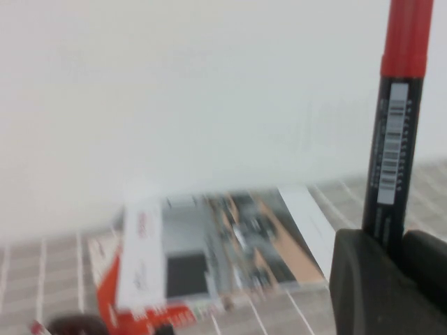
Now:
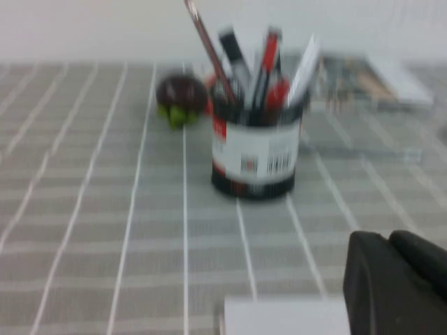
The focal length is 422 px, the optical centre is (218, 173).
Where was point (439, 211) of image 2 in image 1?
out of view
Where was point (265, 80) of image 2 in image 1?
out of view
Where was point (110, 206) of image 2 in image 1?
out of view
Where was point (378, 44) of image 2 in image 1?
[288, 175]
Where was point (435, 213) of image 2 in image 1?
out of view
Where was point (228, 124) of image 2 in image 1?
out of view
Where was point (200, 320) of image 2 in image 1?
out of view
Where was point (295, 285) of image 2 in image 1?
out of view
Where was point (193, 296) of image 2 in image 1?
out of view
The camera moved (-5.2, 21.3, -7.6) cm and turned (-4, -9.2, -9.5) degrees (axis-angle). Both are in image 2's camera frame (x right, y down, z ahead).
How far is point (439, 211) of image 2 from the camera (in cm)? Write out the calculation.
Same point in image 1: out of view, so can't triangulate
Depth by eye: about 38.4 cm
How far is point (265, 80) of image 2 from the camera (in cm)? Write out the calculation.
Same point in image 1: out of view, so can't triangulate
Depth by eye: about 36.0 cm
